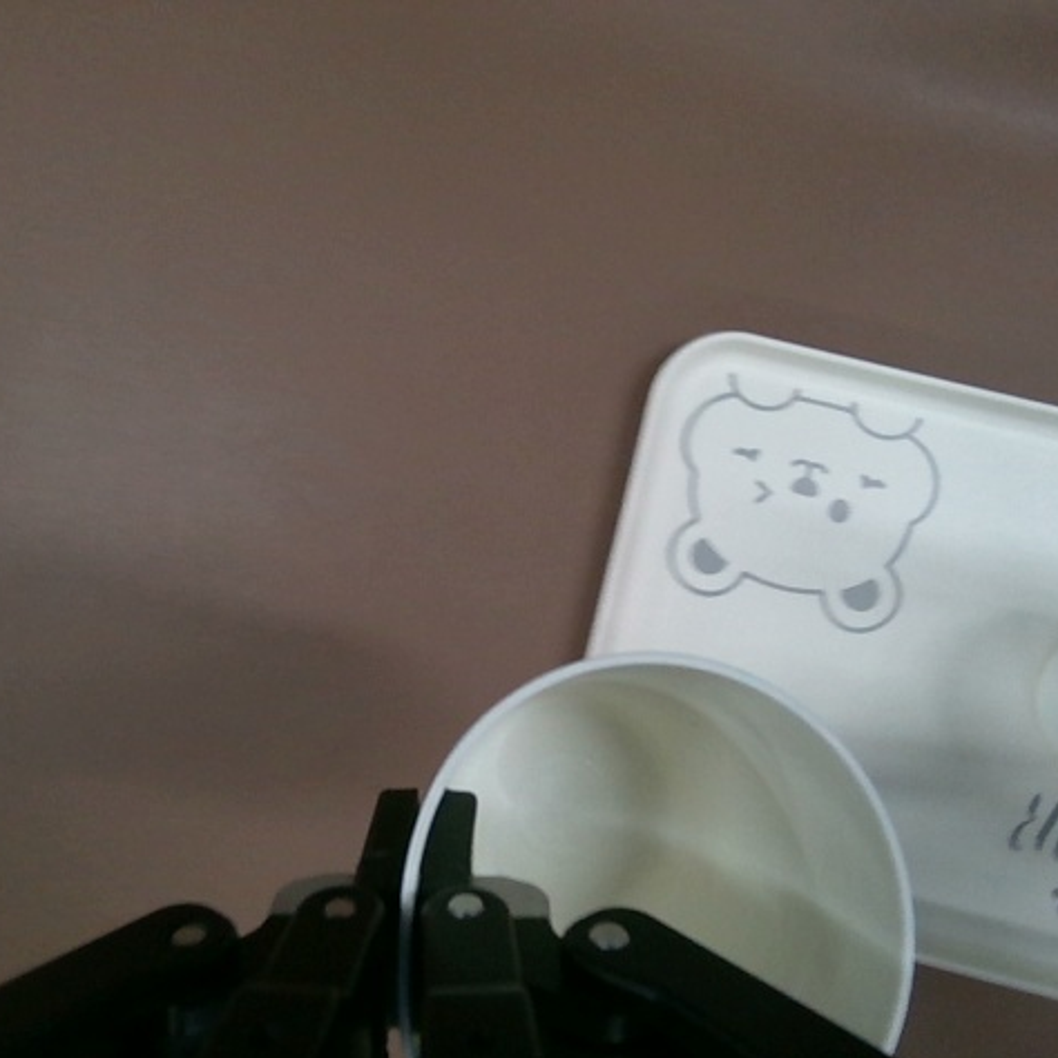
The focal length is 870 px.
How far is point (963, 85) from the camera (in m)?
0.355
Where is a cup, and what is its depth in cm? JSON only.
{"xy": [666, 786], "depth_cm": 19.8}
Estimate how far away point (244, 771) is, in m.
0.354
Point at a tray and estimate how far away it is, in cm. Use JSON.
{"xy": [885, 541], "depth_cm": 34.5}
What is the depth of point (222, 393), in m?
0.362
